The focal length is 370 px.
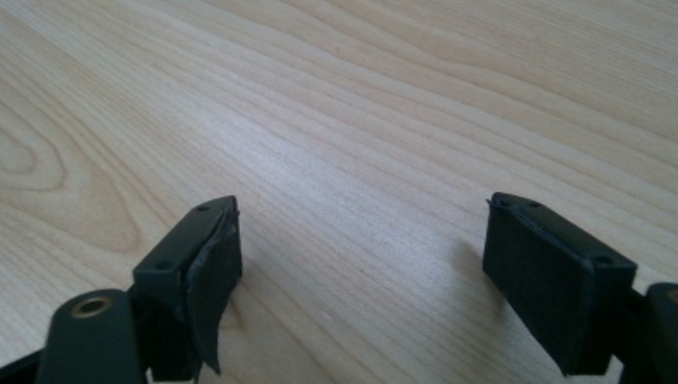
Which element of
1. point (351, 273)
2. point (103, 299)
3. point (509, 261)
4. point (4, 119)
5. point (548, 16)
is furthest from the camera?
point (548, 16)

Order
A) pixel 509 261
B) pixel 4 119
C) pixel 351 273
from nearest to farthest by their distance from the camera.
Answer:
pixel 509 261
pixel 351 273
pixel 4 119

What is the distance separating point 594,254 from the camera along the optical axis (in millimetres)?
65

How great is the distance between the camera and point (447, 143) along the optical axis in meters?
0.13

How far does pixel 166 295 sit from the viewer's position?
2.42 inches

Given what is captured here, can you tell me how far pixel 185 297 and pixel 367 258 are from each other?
58 mm

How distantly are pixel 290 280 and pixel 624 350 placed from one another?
7.6 centimetres

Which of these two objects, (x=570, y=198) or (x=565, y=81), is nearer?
(x=570, y=198)

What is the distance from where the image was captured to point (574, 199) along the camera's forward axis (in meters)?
0.12

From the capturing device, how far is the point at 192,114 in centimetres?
13.6

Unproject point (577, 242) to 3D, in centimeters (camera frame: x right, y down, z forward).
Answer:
(4.4, 0.9, 6.8)

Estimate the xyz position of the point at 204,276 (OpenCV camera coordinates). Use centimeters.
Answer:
(-2.5, 1.6, 6.8)

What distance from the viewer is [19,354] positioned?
3.75 inches

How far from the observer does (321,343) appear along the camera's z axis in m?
0.10

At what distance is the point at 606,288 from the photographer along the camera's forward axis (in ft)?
0.20

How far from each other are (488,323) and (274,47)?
5.05 inches

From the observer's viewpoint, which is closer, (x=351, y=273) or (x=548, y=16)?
(x=351, y=273)

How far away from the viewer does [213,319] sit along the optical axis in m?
0.07

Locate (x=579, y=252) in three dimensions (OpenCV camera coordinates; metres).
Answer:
(0.042, 0.011, 0.065)

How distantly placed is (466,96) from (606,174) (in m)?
0.05

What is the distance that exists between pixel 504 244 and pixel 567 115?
8.1 centimetres

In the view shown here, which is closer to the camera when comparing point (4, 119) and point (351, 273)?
point (351, 273)

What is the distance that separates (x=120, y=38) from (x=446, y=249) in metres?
0.16
